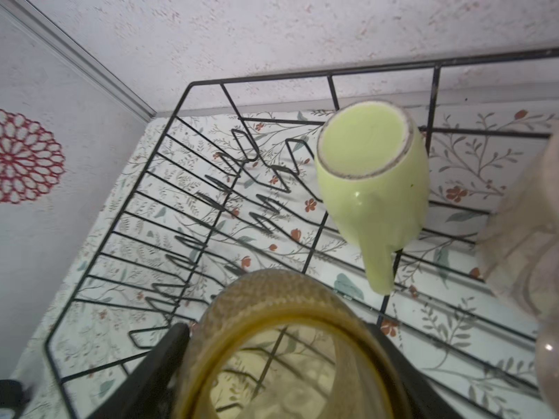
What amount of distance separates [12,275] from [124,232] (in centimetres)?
27.0

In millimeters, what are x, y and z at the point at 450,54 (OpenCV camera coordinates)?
(190, -162, 260)

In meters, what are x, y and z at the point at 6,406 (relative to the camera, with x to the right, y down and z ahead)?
(-0.444, 0.300, 0.380)

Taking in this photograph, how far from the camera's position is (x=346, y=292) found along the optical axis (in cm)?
24.0

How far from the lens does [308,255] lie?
10.60 inches

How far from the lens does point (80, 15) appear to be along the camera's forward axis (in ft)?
1.321

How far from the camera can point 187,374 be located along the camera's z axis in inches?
2.55

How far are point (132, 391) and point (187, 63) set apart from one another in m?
0.481

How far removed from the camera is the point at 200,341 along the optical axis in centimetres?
6.9

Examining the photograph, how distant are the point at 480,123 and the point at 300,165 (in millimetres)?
196

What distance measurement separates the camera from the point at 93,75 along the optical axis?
52.1 centimetres

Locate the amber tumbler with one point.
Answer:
[291, 326]

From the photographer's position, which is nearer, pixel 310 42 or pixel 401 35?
pixel 401 35

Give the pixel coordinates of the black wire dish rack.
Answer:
[116, 232]

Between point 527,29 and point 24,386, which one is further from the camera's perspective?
point 24,386

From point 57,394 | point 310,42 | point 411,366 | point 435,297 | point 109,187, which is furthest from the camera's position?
point 109,187

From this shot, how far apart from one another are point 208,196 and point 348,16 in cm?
29.8

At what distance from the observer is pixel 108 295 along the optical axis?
41.5 centimetres

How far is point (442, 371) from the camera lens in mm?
188

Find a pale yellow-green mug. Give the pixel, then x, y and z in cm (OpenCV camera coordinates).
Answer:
(371, 174), at (5.2, -1.9, 13.4)
